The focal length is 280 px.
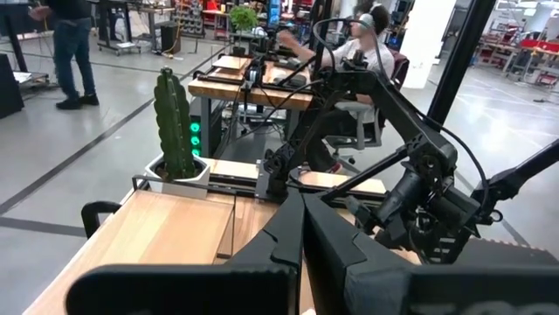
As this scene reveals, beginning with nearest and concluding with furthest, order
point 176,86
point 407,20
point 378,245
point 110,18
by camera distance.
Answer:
point 378,245 < point 176,86 < point 407,20 < point 110,18

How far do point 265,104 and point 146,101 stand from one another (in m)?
2.611

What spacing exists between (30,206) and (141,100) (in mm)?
2181

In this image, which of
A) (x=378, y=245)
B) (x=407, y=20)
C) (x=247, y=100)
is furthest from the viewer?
(x=407, y=20)

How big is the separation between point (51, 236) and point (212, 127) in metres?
1.213

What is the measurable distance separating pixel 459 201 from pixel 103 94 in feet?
14.157

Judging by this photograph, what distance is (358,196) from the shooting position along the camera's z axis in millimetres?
866

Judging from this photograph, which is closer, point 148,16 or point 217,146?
point 217,146

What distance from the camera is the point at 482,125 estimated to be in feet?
13.714

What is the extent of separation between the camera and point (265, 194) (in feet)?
2.670

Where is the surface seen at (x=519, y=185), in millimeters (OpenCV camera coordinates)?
(621, 67, 730)

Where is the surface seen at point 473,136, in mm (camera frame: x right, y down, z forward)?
(2564, -308, 3738)

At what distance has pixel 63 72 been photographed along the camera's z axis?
300.5 cm

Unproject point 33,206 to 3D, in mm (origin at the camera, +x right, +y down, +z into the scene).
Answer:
(-1674, 310, 1891)

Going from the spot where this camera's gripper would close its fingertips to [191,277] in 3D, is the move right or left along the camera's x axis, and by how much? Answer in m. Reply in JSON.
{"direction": "left", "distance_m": 0.021}

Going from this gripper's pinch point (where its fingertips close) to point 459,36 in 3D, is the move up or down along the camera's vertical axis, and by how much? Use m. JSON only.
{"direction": "up", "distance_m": 0.285}

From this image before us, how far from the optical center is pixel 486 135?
12.640 feet

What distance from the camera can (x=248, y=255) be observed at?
6.1 centimetres

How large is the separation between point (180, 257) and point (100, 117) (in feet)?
11.080

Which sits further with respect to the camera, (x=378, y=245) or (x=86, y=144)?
(x=86, y=144)

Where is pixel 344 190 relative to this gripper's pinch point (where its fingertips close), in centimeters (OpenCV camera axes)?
(17.1, 6.7, 70.2)

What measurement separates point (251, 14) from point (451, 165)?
2425 mm

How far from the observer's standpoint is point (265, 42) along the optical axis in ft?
8.198

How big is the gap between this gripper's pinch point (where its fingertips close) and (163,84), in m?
0.533

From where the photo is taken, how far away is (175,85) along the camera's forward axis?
1.849 ft

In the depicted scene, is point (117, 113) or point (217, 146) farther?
point (117, 113)

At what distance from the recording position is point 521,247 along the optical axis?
2066mm
